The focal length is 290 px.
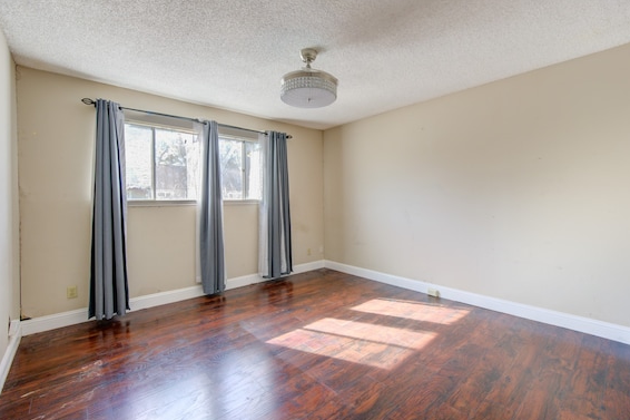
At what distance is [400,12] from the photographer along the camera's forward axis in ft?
6.05

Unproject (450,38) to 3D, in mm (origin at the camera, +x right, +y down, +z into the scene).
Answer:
(1033, -1306, 2138)

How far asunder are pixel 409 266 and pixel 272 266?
76.3 inches

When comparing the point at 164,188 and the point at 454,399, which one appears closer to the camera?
the point at 454,399

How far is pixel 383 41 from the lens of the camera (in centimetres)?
220

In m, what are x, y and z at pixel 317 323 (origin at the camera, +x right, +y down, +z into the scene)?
(0.04, 1.10, 2.88)

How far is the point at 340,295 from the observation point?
3.67 meters

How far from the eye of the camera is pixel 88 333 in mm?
2775

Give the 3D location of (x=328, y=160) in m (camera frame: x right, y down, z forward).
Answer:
(0.26, -0.86, 5.02)

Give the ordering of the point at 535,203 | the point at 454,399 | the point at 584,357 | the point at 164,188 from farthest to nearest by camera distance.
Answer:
the point at 164,188
the point at 535,203
the point at 584,357
the point at 454,399

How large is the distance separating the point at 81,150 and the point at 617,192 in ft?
16.0

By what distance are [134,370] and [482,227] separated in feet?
11.2

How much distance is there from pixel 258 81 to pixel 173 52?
0.83 m

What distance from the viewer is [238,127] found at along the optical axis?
160 inches

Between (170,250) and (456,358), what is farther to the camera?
(170,250)

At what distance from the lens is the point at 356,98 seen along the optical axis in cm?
349

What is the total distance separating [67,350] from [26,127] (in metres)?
2.00

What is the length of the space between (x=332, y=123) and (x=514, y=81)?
8.21 feet

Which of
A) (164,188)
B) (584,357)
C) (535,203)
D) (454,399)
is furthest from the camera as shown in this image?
(164,188)

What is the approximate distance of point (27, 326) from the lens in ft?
9.01

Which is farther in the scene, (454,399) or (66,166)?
(66,166)

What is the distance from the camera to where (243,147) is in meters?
4.24

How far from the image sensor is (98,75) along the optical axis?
9.41ft
